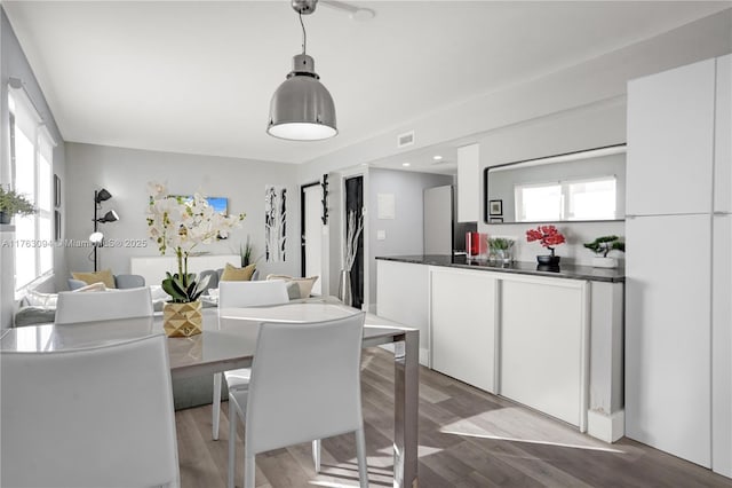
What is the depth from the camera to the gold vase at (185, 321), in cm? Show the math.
Edge pixels: (163, 319), (202, 319)
Physical span across the view ≈ 15.9 cm
Span in pixels = 202 - 163 = 39 px
Focal length ≈ 420 px
Distance from the camera = focal length · physical span / span in pixels = 420 · 15.9 / 39 = 171.2 cm
